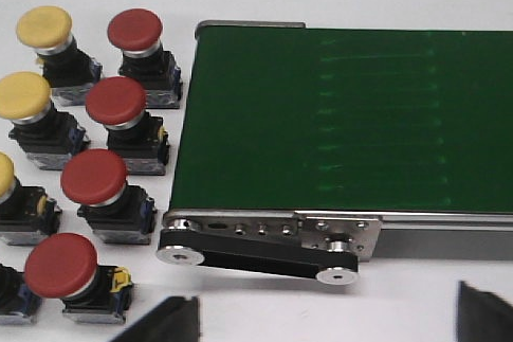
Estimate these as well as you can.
Turn the image a quarter turn counterclockwise. Which of the dark red button located at (59, 267) or the yellow button located at (43, 29) would then be further left?

the yellow button

If this photo were rotated 180 degrees, which side would the yellow button located at (43, 29) be on, right or left?

right

Pulling the dark red button located at (59, 267) to centre it in the picture: is the trailing edge its left or right side?

left

